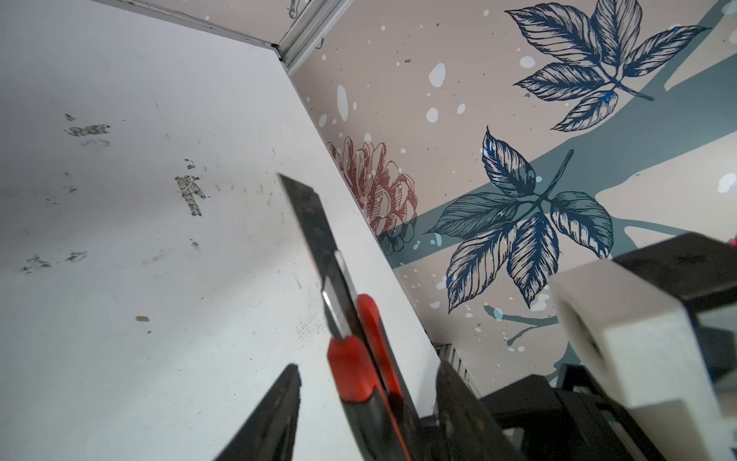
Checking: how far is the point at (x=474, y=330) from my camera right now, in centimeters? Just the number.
59.0

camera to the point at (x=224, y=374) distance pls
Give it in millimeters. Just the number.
250

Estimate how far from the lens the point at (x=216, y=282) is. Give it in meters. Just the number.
0.274

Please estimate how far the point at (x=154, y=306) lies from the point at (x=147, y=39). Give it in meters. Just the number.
0.299

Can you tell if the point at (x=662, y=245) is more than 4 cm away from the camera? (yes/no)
yes

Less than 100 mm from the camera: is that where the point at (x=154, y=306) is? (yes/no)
no

